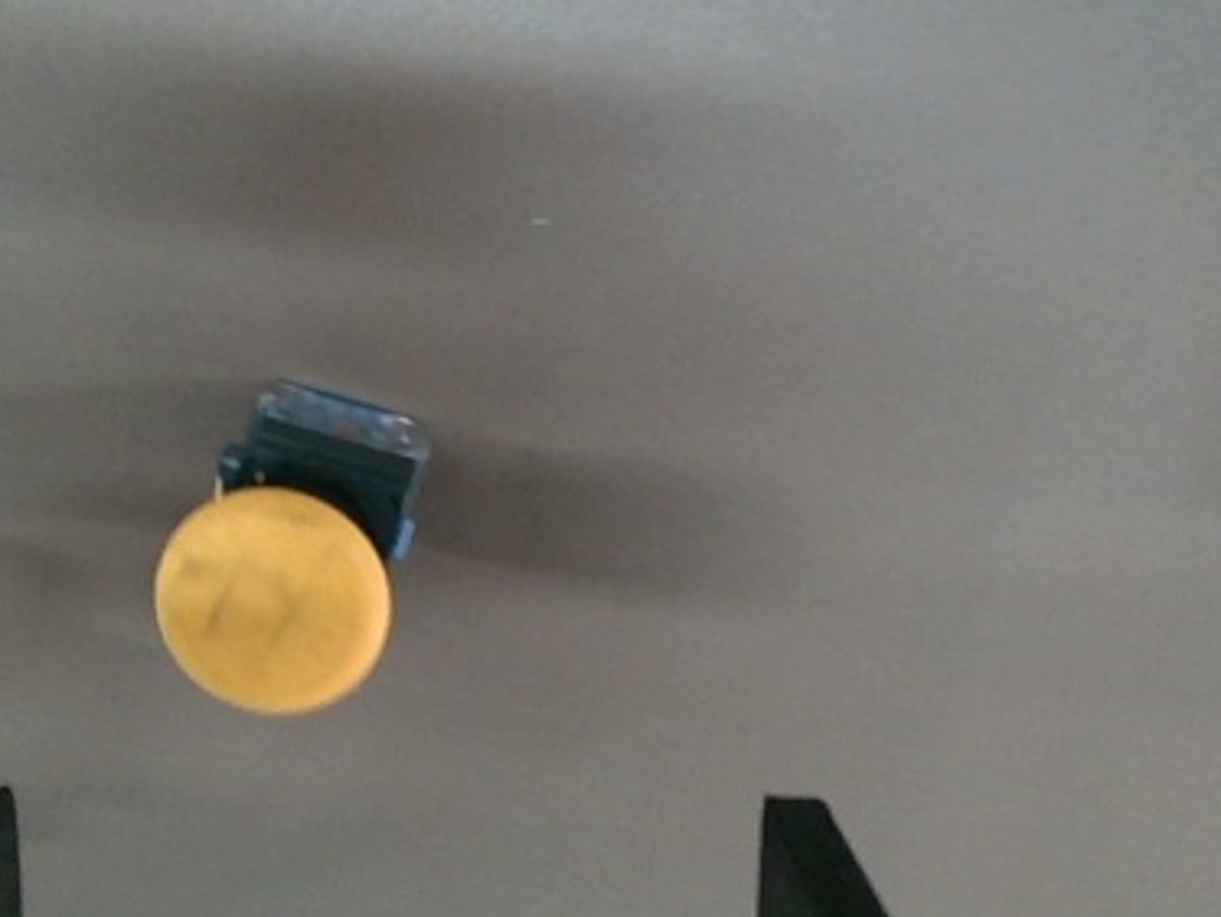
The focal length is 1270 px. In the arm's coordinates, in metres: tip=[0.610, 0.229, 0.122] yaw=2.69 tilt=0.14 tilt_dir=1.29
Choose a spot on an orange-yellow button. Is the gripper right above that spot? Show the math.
Orange-yellow button: pixel (275, 598)
Going straight down, the gripper lands at: (415, 538)
Offset right in the picture ≈ -0.021 m
Offset up in the picture ≈ 0.012 m (measured in the arm's xy plane; from this camera angle, the point appears below the landing spot)
Picture right, in the arm's axes = (cos(yaw), sin(yaw)) = (cos(2.69), sin(2.69)) = (-0.900, 0.436)
Picture up, in the arm's axes = (-sin(yaw), cos(yaw)) = (-0.436, -0.900)
Move = offset right × picture right + offset up × picture up = -0.021 × (-0.900, 0.436) + 0.012 × (-0.436, -0.900) = (0.014, -0.020) m
Target = tip + move = (0.610, 0.229) + (0.014, -0.020) = (0.624, 0.209) m
Distance to move = √(0.014² + (-0.020)²) = 0.024 m
Lined up (within 0.02 m)? 0.024 ≥ 0.02, so no
